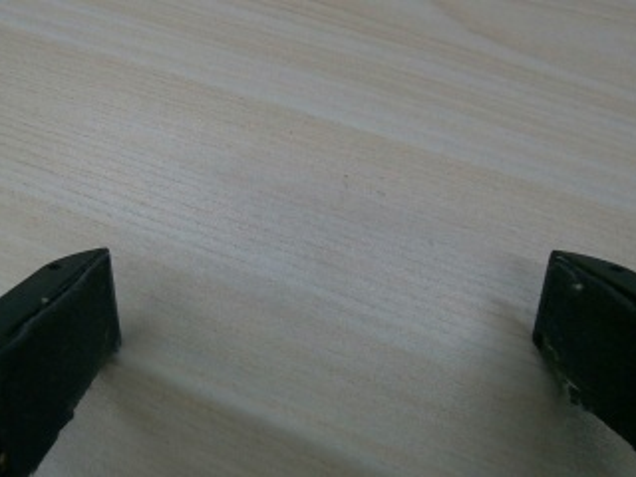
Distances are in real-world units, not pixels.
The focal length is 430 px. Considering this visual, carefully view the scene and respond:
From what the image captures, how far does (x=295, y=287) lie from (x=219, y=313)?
0.76 inches

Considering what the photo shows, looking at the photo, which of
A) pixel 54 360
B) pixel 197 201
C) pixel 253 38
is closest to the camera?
pixel 54 360

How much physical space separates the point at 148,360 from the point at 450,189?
0.295 feet

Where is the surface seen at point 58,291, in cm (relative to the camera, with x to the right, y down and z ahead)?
(-4.1, 0.8, 6.5)

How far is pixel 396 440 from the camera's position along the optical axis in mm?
93

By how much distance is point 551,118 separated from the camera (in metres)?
0.14

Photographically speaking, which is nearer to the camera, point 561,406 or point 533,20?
point 561,406

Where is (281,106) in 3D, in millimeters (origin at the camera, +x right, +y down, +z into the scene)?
(-11, -40, 129)

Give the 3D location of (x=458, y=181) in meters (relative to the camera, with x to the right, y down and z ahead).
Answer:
(0.039, -0.016, 0.124)

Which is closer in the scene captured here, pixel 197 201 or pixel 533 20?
pixel 197 201

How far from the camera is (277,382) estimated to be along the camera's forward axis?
0.10 metres

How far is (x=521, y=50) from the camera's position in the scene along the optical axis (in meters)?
0.14

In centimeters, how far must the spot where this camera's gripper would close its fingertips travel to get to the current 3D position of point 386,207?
2.4

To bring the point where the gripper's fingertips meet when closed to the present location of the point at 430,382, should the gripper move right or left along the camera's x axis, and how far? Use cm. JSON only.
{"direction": "right", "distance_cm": 2.4}

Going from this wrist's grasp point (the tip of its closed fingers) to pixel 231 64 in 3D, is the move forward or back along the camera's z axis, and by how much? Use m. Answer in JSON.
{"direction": "forward", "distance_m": 0.022}

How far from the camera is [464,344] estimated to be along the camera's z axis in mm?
104

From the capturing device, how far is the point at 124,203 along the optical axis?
0.11 meters

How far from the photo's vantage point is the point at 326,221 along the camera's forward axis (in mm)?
115

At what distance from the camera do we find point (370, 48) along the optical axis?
0.14 metres

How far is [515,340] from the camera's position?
10.6 cm

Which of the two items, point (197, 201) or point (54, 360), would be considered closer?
point (54, 360)

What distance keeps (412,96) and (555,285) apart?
75mm

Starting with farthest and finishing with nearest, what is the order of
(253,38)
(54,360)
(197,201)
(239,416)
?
1. (253,38)
2. (197,201)
3. (239,416)
4. (54,360)

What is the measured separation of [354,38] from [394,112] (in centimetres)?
3.2

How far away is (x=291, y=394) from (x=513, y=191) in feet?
0.27

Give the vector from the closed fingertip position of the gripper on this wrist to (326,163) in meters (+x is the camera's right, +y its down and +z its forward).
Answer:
(0.002, -0.028, 0.010)

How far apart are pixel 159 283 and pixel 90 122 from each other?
0.184 feet
